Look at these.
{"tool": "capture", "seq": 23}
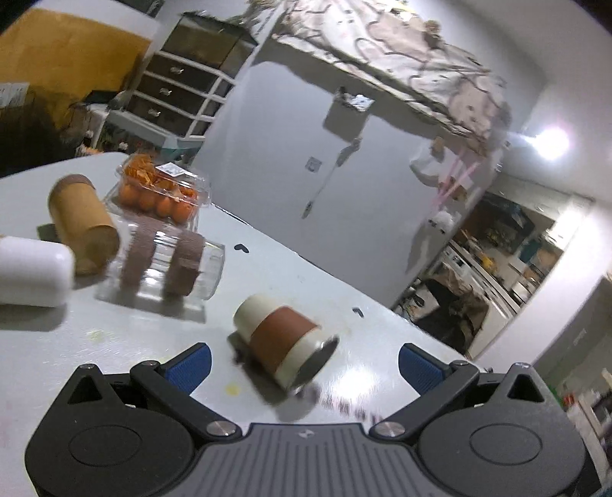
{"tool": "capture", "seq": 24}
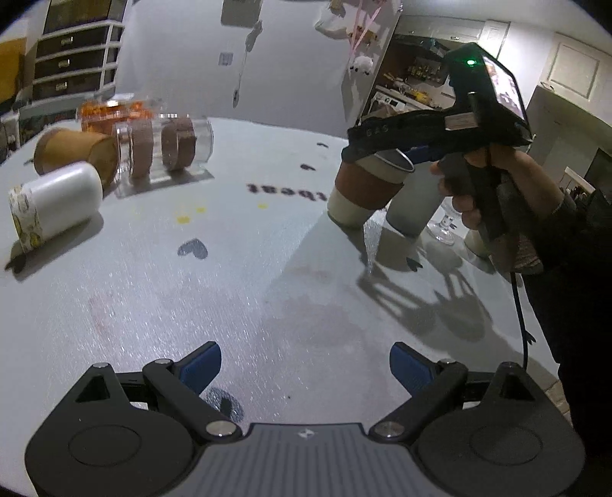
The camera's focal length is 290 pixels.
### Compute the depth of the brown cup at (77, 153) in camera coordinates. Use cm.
The brown cup at (77, 153) has a depth from the camera of 21.7 cm.

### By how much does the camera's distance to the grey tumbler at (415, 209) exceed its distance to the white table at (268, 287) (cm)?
Along the depth axis, the grey tumbler at (415, 209) lies beyond the white table at (268, 287) by 11.3 cm.

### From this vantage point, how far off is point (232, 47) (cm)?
Point (232, 47) lies at roughly 83.6 cm from the camera.

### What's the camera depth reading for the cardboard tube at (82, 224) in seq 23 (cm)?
The distance from the camera to the cardboard tube at (82, 224) in seq 23 comes out to 22.1 cm.

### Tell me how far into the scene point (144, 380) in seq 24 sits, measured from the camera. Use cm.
The distance from the camera to point (144, 380) in seq 24 is 8.4 cm.

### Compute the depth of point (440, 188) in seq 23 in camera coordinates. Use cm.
From the lens, point (440, 188) in seq 23 is about 105.1 cm away.

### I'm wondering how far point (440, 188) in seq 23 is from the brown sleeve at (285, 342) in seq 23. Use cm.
The straight-line distance between the brown sleeve at (285, 342) in seq 23 and point (440, 188) in seq 23 is 106.3 cm.

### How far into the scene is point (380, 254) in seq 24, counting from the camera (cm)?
The distance from the camera to point (380, 254) in seq 24 is 32.7 cm.

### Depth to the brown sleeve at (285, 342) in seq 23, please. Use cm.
The brown sleeve at (285, 342) in seq 23 has a depth from the camera of 27.4 cm.

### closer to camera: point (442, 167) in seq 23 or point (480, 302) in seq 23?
Of point (442, 167) in seq 23 and point (480, 302) in seq 23, nearest the camera position is point (442, 167) in seq 23.

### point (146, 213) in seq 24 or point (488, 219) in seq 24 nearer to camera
Comparing how far point (146, 213) in seq 24 and point (488, 219) in seq 24 are from the camera, the nearer is point (488, 219) in seq 24.

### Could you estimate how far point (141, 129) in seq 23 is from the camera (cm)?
Point (141, 129) in seq 23 sits 78.1 cm from the camera.

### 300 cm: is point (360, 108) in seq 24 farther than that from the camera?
No.

